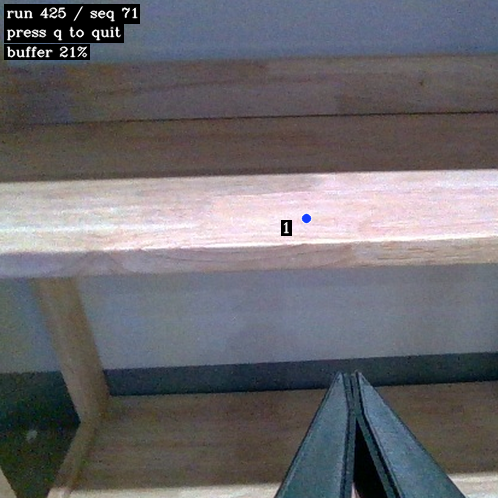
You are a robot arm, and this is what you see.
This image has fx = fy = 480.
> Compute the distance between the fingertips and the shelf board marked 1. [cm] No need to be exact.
21 cm
